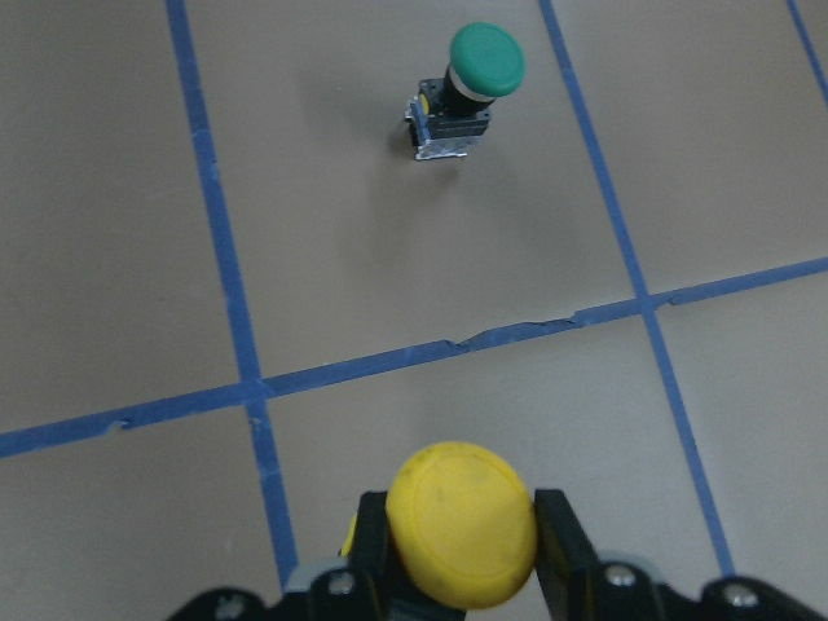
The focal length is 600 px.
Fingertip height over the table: 141 mm.
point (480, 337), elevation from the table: 0 mm.
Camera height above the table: 298 mm.
